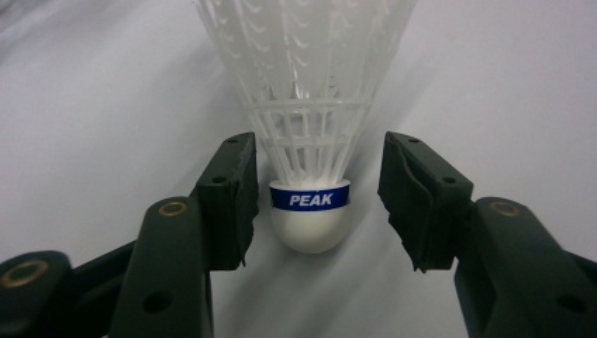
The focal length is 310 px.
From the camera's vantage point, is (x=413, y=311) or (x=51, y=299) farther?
(x=413, y=311)

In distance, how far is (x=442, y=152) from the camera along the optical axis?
0.12m

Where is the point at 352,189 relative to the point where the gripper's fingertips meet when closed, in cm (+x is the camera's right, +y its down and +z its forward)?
(1.1, 0.6, 0.5)

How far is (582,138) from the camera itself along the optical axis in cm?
12.7

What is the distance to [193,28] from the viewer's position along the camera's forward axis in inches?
4.78

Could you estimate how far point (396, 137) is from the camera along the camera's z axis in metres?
0.09

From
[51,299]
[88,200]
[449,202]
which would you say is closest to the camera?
[51,299]

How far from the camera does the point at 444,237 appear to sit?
2.88 inches

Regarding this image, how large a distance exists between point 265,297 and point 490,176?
9.9 centimetres

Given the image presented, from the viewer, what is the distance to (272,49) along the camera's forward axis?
0.231 feet

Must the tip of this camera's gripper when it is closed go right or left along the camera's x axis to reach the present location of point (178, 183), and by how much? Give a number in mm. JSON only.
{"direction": "left", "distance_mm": 54}

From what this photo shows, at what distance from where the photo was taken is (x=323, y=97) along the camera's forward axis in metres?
0.07

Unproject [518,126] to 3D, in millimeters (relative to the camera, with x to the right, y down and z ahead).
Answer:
(91, -18, 126)

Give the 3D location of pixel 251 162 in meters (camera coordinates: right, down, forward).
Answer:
(-0.014, -0.002, 0.089)

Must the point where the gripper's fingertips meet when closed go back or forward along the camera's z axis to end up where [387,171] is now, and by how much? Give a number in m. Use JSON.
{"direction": "back", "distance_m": 0.018}

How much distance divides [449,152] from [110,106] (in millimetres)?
132

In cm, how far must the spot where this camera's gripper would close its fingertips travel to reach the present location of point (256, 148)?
2.7

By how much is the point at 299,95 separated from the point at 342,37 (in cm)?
1.6

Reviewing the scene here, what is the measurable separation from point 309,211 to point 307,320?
4.9 centimetres

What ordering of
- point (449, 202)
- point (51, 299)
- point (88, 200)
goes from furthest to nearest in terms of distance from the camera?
point (88, 200) > point (449, 202) > point (51, 299)

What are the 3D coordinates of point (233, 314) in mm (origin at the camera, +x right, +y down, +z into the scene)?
(-23, 51, 106)

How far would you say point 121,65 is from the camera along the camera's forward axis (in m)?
0.12

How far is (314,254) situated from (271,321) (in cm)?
2.8

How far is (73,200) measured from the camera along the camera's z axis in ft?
0.35

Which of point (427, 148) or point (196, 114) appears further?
point (196, 114)

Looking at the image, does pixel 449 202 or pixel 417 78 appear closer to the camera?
pixel 449 202

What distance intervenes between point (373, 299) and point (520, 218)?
63mm
